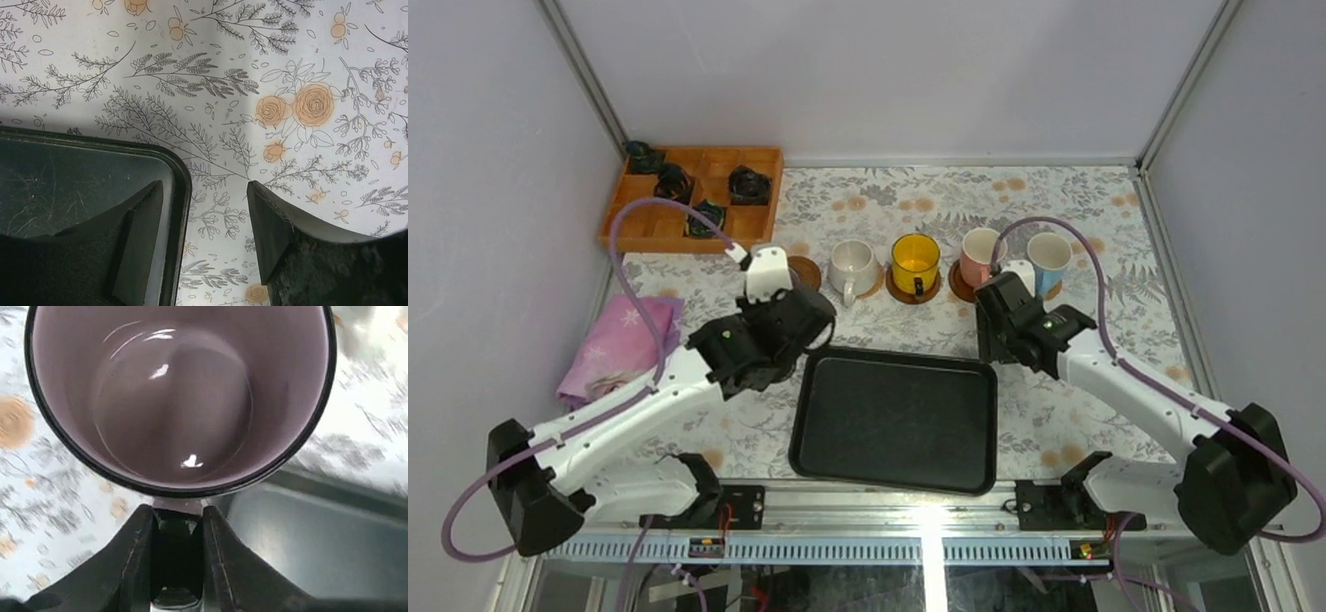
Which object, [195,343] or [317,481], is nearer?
[195,343]

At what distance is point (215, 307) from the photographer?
16.1 centimetres

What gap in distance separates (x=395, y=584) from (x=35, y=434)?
0.282m

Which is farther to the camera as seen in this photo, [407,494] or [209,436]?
[407,494]

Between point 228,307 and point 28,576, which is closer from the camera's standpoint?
point 228,307

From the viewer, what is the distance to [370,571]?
326 millimetres

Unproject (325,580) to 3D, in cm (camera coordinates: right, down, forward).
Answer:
(8.6, 8.6, 32.4)

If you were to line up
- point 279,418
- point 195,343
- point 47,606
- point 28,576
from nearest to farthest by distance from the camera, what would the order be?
point 47,606 < point 279,418 < point 195,343 < point 28,576

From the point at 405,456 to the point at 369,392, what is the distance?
0.177 feet

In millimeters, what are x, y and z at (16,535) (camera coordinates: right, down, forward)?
(-136, 55, 323)

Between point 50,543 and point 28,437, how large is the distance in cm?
8.0

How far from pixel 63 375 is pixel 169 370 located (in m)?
0.047

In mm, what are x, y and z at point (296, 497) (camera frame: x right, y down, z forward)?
(67, 28, 329)

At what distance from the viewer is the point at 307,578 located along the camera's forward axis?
32.4 cm

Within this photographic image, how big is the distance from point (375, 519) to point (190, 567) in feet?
0.779

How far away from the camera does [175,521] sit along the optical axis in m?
0.134

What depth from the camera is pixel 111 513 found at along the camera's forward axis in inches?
12.84

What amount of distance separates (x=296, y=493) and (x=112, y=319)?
0.212m

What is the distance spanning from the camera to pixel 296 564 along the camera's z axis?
0.325 m

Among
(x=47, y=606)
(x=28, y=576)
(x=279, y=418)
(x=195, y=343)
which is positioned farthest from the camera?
(x=28, y=576)

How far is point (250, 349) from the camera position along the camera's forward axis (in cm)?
16.8

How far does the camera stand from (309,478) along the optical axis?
0.330 meters

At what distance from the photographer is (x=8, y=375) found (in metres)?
0.335
